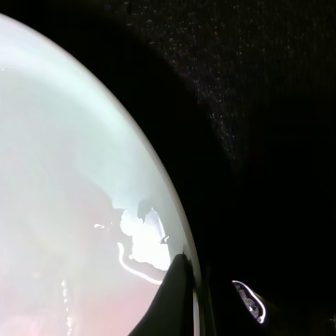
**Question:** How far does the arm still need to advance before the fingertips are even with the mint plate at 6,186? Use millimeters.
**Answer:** Roughly 36 mm ahead of the tips.

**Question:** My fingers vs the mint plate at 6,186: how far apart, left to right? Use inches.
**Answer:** From here, 2.9 in left.

